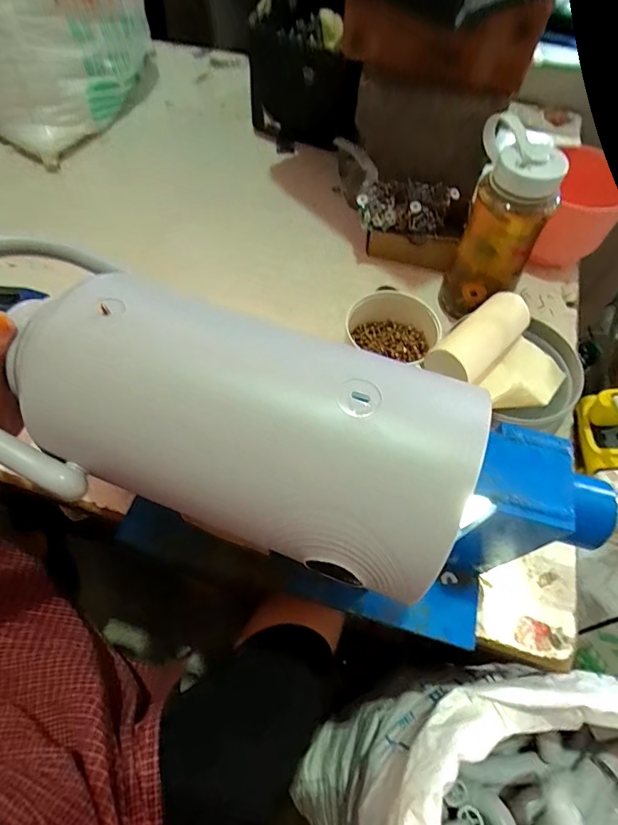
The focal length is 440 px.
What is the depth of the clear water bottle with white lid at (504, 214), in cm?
54.0
